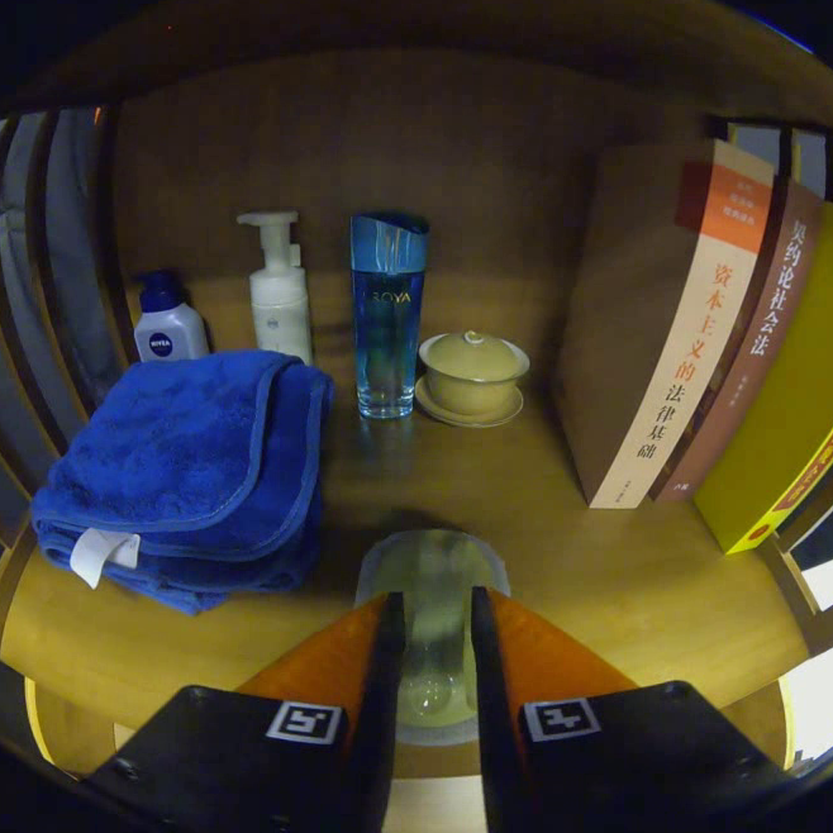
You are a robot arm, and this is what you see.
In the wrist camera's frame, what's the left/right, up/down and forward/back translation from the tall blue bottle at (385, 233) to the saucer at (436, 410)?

Right: 0.032 metres, then down: 0.122 metres, then forward: 0.099 metres

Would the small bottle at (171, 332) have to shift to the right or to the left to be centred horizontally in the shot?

Right

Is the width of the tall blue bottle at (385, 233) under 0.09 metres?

Yes

